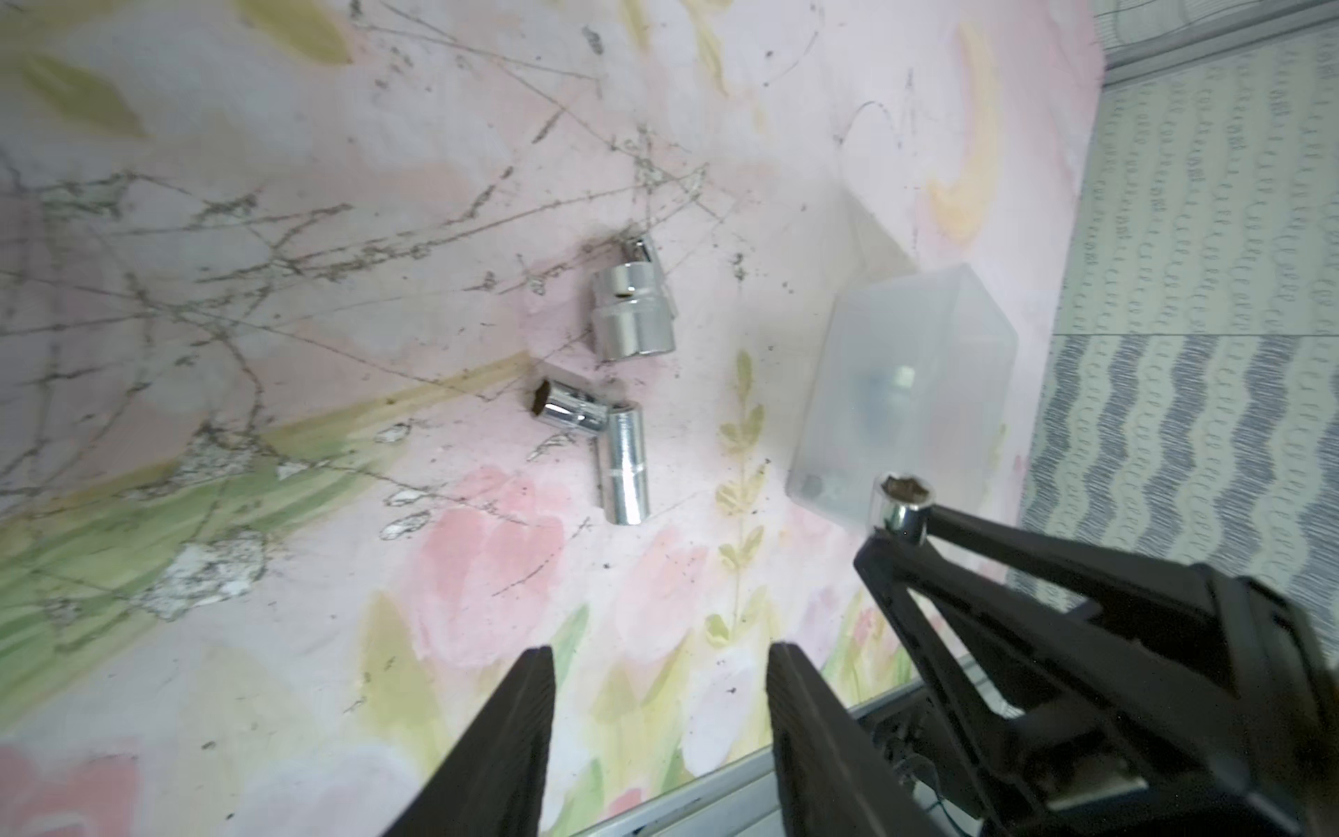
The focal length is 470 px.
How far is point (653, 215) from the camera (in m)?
0.21
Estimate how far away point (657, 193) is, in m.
0.20
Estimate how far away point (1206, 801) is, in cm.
10.1
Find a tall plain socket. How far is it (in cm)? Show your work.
Pixel: (621, 446)
Edges: (617, 405), (627, 524)
Apparent span = sqrt((627 - 617)^2 + (524 - 405)^2) = 119 px
Actual span ≈ 4.8 cm
Depth = focal length * actual span / apparent span = 470 * 4.8 / 119 = 19.0 cm
